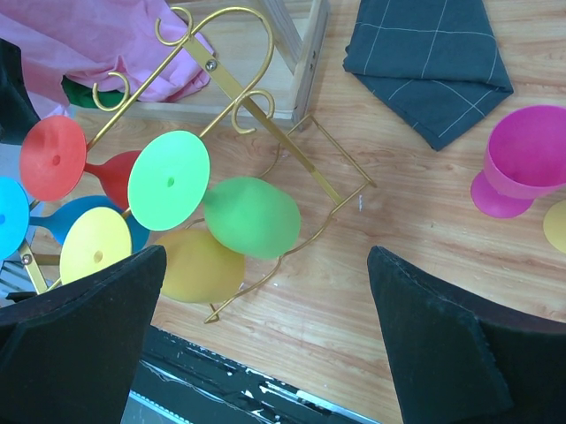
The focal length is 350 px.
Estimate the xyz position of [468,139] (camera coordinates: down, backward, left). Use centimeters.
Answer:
(-10.2, -49.4, -27.2)

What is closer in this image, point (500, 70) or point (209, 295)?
point (209, 295)

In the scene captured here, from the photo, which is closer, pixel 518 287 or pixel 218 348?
pixel 518 287

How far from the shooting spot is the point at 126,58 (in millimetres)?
680

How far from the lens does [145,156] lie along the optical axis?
264mm

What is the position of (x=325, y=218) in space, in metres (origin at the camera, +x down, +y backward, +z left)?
(0.014, -0.549, -0.071)

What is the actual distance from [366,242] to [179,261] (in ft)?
0.971

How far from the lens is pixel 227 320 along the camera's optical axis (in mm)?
575

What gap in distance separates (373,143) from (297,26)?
274 mm

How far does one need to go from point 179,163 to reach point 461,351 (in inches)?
8.60

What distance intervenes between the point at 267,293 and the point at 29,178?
0.367 m

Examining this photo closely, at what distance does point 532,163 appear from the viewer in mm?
391

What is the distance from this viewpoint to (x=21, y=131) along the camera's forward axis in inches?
12.60

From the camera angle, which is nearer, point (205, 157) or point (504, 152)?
point (205, 157)

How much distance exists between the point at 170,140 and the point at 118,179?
0.431ft

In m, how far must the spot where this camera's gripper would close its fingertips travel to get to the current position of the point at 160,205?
0.129

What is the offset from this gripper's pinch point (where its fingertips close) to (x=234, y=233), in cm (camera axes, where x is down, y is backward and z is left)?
(0.2, -16.5, 3.5)

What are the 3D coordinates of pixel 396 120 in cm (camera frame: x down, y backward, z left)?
(-14.0, -53.8, -18.2)

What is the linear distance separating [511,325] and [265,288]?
1.677 feet

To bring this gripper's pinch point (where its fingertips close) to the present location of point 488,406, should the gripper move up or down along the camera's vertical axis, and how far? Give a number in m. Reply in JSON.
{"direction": "down", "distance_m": 0.020}

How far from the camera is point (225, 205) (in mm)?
305

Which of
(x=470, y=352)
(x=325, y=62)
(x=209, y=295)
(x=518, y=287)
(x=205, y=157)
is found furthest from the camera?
(x=325, y=62)

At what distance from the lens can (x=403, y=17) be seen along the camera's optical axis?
53.9 cm

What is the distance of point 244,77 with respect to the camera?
659 millimetres

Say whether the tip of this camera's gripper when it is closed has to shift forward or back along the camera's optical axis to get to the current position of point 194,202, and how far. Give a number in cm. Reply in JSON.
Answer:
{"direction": "forward", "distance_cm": 8.4}

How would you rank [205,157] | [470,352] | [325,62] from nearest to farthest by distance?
[470,352]
[205,157]
[325,62]

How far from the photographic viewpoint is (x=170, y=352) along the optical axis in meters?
0.602
